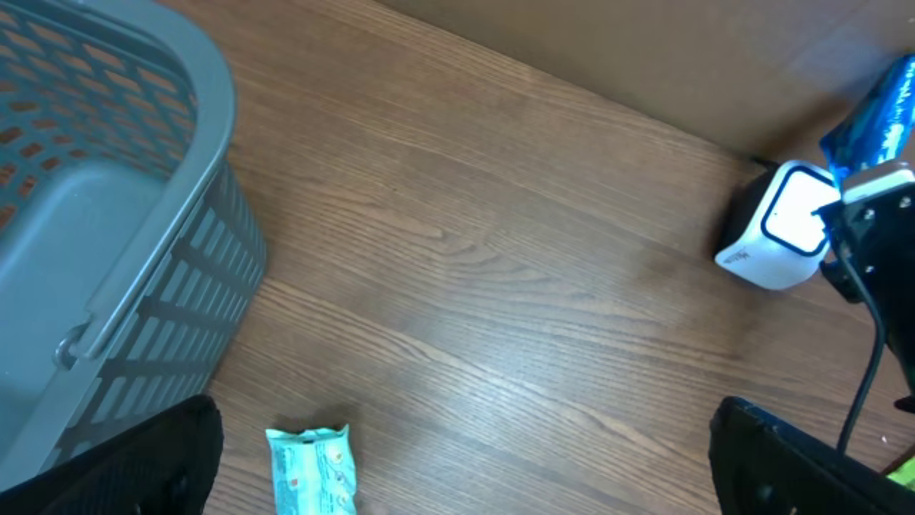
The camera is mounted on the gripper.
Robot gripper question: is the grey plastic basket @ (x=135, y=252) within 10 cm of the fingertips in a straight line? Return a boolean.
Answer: False
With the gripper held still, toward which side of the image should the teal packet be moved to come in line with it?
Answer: Right
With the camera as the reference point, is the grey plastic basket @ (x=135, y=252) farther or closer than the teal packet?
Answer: Closer
